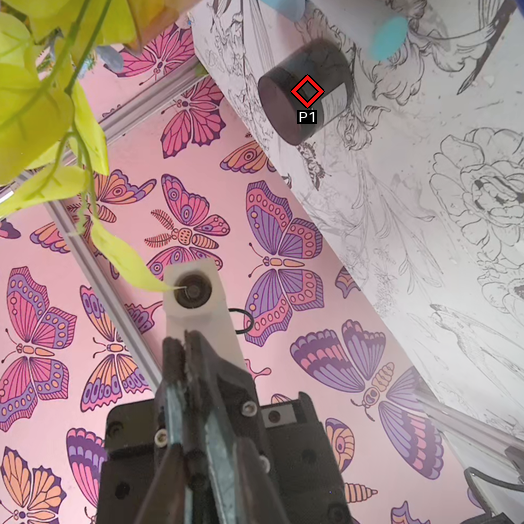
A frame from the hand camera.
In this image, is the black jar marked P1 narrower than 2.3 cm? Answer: No
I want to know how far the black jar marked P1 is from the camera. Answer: Around 31.3 cm
